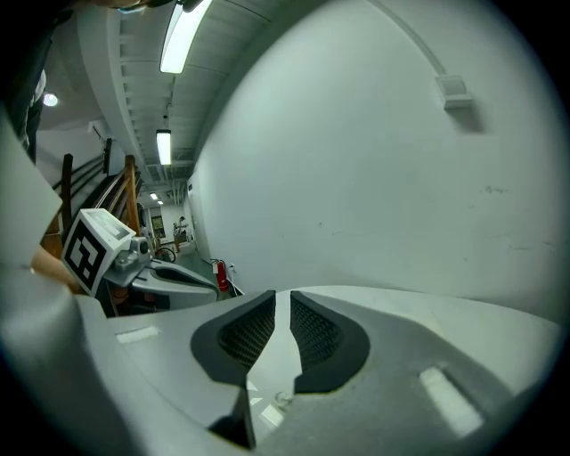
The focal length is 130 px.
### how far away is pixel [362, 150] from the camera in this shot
37.1 cm.

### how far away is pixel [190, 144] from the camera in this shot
225.3 cm.

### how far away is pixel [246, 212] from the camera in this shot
100.0 cm.

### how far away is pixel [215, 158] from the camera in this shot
136.3 cm.

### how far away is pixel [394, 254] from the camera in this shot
35.3 cm.

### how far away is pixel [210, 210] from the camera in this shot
178.2 cm.

